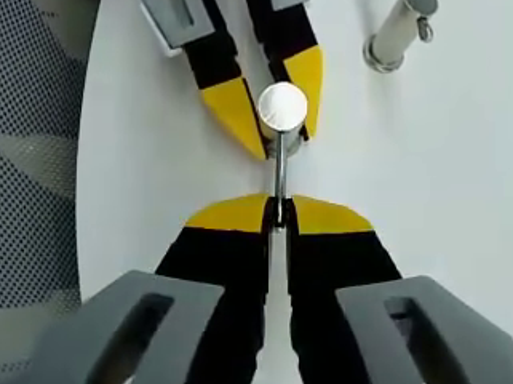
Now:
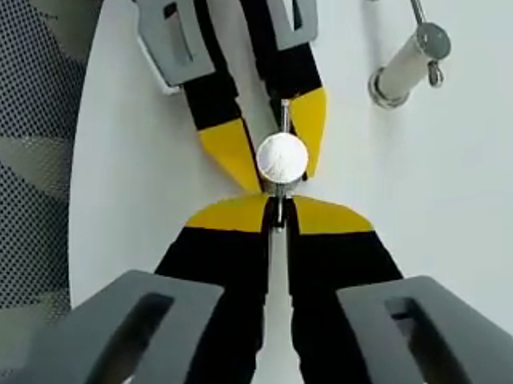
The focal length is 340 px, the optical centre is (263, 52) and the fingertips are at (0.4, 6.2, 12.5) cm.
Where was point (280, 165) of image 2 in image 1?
[281, 112]
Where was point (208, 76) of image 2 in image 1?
[208, 36]
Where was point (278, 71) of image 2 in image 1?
[275, 29]
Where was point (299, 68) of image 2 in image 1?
[295, 28]
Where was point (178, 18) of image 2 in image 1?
out of view
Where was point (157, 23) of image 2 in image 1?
out of view
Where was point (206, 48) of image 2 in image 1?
[206, 10]
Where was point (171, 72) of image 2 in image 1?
[173, 35]
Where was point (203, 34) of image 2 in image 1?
out of view
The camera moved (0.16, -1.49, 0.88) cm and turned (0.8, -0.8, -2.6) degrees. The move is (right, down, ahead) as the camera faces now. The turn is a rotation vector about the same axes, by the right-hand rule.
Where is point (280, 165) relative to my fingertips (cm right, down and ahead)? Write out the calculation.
In image 1: (281, 112)
Lens distortion: too large to triangulate
Estimated depth ≈ 12.4 cm
Right of the camera ≈ 0.7 cm
Down from the camera ≈ 4.3 cm
From the fingertips = (right, down, depth) − fingertips = (0.7, 4.3, 12.4) − (0.4, 6.2, 12.5) = (0.3, -1.9, -0.1) cm
Would closing now pinch that exact spot? no
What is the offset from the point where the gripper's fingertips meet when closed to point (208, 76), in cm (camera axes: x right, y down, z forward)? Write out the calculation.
In image 1: (208, 36)
Lens distortion: small
With the camera's turn undone = (208, 36) rotated by (-0.8, 0.8, 2.6) degrees = (214, 38)
Disparity in y = 38 − 76 = -38 px
Pixels from centre = 38 − 52 = -14 px
Depth = (focal length × move down − pixels from centre × move ahead) ÷ disparity = (340 × (-1.49) − (-14) × 0.88) ÷ (-38) = (-506.6 − (-12.32)) ÷ (-38) = -494.28 ÷ (-38) = 13.0 cm
Right of the camera = (x − centre x) × depth ÷ focal length = (208 − 263) × 13.0 ÷ 340 = -2.1 cm
Down from the camera = (y − centre y) × depth ÷ focal length = (76 − 52) × 13.0 ÷ 340 = 0.9 cm
From the fingertips = (right, down, depth) − fingertips = (-2.1, 0.9, 13.0) − (0.4, 6.2, 12.5) = (-2.5, -5.3, 0.5) cm
Would closing now pinch that exact spot? no
